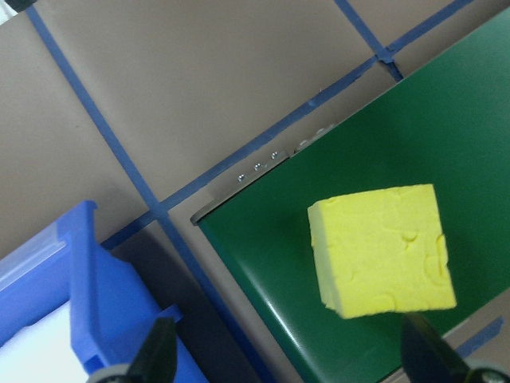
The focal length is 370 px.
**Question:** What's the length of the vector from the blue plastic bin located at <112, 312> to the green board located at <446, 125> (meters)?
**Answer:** Approximately 0.241 meters.

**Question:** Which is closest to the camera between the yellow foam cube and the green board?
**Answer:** The yellow foam cube.

